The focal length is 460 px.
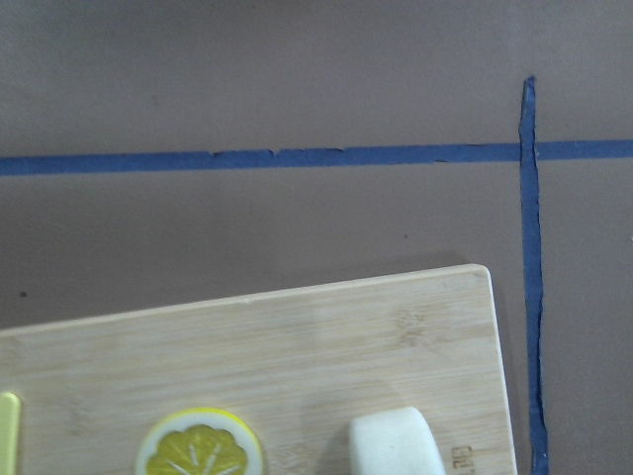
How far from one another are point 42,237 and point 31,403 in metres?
0.081

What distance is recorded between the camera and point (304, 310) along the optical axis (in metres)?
0.226

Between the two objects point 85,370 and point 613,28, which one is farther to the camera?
point 613,28

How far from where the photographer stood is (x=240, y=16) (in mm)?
243

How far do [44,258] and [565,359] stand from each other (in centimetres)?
27.6

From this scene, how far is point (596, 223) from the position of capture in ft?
0.809

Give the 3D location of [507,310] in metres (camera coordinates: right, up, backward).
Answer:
(0.101, -0.037, -0.243)

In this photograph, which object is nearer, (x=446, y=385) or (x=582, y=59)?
(x=446, y=385)

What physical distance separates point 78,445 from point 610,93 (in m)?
0.328

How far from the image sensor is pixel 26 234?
0.235 metres

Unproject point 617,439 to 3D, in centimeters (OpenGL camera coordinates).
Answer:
(15.9, -10.6, -24.2)

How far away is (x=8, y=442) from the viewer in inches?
8.52

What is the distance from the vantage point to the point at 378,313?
22.7 centimetres

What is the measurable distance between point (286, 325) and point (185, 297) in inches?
2.18

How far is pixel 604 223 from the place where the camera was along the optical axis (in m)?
0.247

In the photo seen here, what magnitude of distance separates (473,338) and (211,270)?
136 mm

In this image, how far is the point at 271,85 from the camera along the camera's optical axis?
0.243 metres

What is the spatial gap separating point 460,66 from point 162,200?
0.174 meters

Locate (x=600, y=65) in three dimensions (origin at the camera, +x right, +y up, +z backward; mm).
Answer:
(155, 95, -250)

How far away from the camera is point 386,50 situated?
248 millimetres

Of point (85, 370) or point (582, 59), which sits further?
point (582, 59)
